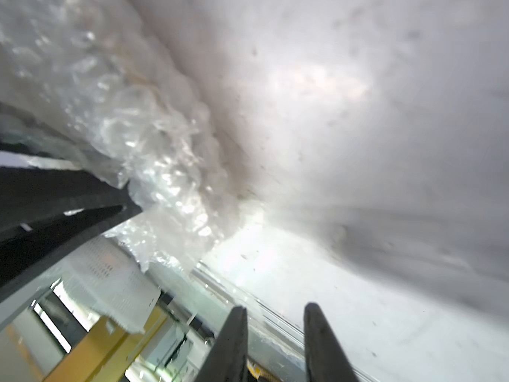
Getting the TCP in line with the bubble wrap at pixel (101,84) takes 4 cm to the left and 8 cm up.
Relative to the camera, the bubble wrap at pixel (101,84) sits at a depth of 6 cm.
